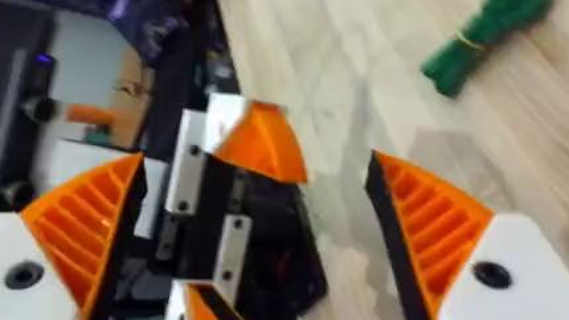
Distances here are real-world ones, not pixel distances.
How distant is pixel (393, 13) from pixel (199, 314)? About 30.6cm apart.
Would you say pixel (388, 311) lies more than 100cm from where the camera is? No.
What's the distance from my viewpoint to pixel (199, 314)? The depth is 30.3cm.
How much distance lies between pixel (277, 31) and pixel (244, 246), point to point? About 37.7cm.
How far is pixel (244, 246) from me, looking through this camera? I'd estimate 33.6cm.
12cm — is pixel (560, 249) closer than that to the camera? No.
